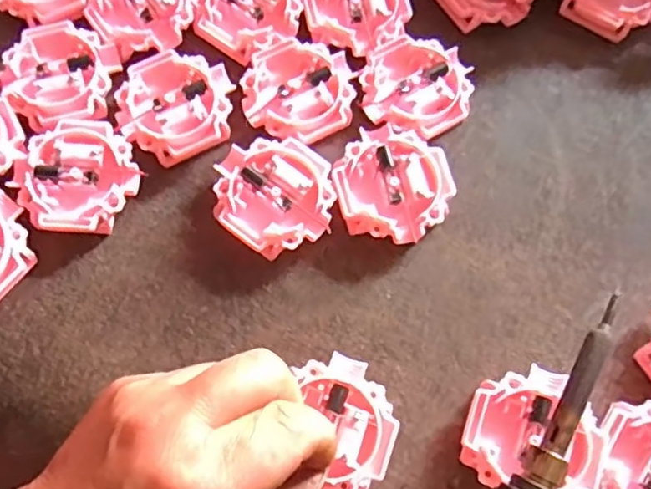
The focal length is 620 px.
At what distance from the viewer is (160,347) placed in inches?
10.44

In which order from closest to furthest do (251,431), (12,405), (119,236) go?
(251,431) < (12,405) < (119,236)

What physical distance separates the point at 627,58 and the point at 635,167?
0.06 m

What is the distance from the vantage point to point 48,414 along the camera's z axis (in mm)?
251

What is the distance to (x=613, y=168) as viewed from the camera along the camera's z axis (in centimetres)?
31.5

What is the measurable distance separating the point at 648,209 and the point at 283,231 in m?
0.18

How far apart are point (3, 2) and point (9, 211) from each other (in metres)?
0.11

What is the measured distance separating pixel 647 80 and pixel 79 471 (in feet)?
1.06

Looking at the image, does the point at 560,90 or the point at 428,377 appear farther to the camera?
the point at 560,90

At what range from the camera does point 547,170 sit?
31.0cm

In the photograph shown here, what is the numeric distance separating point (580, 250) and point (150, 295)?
0.20m

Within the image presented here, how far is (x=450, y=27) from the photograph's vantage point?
33.0cm

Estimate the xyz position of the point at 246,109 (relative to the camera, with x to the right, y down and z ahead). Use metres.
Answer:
(-0.038, -0.064, 0.293)

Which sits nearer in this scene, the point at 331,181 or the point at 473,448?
the point at 473,448

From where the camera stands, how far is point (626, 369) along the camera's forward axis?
0.931 ft

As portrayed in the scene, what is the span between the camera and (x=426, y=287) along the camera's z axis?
28.5cm

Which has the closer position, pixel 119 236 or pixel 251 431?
pixel 251 431

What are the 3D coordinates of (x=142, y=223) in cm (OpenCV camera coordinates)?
(-8.4, -1.0, 28.0)

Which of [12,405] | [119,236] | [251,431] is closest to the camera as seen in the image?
[251,431]

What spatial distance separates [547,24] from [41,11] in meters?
0.26

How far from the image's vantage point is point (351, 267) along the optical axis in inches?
11.18

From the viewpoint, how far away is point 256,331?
27.1cm

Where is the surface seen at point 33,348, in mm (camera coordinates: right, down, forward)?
(-125, 44, 256)
